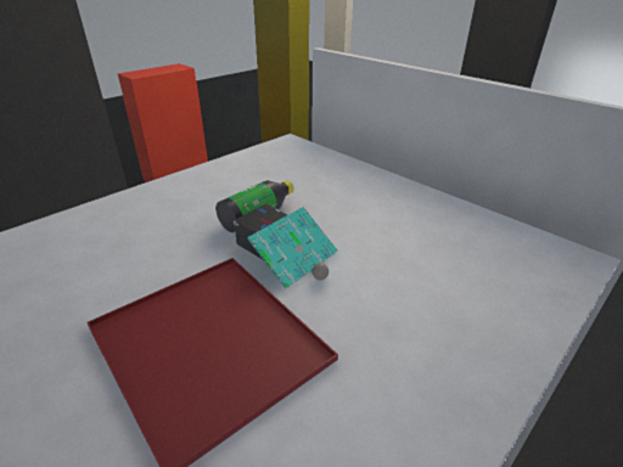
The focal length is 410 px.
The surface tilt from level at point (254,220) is 0 degrees.
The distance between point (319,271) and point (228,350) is 18.7 centimetres.
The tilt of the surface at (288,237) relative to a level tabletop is 35 degrees.
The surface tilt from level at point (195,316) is 0 degrees.
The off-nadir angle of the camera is 56 degrees.
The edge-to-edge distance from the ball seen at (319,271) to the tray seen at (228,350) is 7.4 centimetres.
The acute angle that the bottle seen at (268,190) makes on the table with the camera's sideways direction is 48 degrees.
